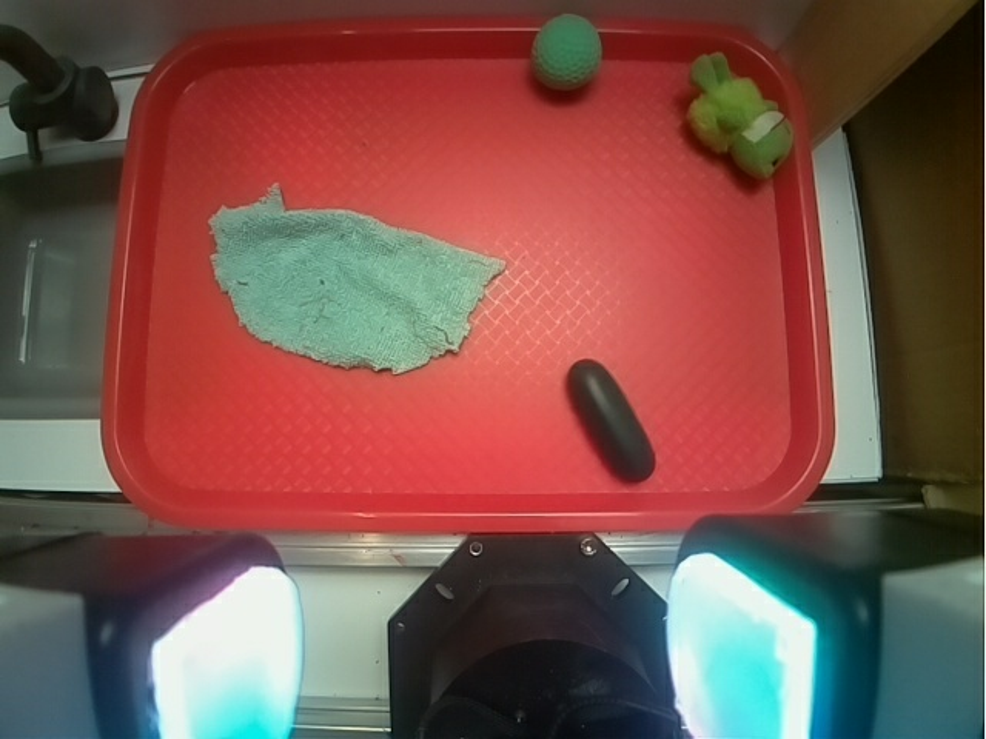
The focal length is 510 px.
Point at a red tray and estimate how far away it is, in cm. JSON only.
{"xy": [464, 494], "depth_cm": 28.8}
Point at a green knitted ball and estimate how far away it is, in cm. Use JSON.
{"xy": [567, 53], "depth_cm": 28.5}
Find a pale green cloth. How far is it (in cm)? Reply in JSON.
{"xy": [347, 287], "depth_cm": 29.7}
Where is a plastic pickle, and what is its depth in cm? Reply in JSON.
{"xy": [609, 416], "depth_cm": 27.1}
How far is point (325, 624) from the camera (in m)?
0.29
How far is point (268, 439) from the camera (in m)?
0.29
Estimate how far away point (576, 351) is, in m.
0.30
